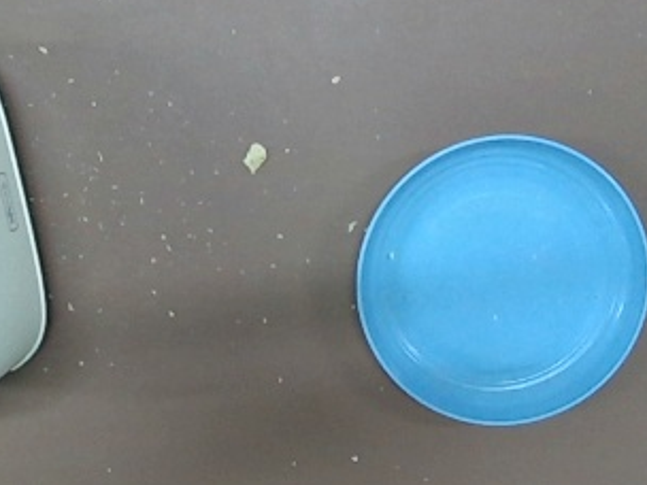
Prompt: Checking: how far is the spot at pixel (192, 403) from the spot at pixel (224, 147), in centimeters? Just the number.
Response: 18.2

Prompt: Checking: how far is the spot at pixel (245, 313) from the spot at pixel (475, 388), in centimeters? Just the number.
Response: 16.9

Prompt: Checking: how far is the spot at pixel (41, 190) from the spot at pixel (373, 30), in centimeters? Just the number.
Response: 25.0

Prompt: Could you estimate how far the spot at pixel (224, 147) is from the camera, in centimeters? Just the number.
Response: 55.9

